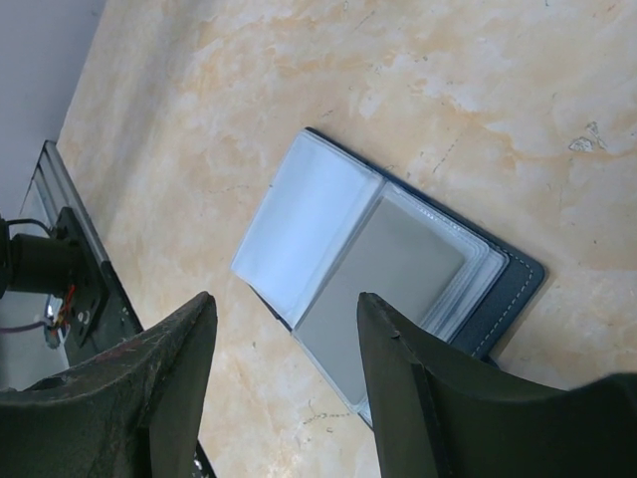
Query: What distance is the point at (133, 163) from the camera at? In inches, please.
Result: 17.2 in
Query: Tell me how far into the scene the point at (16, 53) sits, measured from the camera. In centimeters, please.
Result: 58.8 cm
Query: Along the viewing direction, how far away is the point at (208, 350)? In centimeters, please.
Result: 13.3 cm
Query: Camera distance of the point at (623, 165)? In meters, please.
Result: 0.156 m
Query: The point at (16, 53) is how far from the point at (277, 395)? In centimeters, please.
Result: 63.7 cm
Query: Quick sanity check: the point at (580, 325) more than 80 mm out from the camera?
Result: yes
